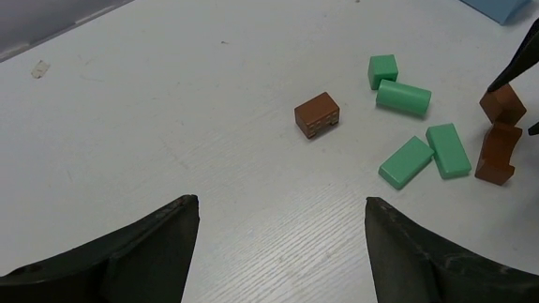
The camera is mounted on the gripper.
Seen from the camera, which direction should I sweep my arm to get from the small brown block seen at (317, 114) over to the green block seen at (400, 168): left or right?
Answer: right
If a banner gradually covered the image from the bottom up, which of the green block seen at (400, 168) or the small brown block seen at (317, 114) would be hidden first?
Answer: the green block
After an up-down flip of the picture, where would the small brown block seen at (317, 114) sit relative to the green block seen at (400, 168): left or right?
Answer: left
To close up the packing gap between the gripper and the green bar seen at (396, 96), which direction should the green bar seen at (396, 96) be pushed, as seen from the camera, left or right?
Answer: left
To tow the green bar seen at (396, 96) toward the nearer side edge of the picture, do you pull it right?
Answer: yes
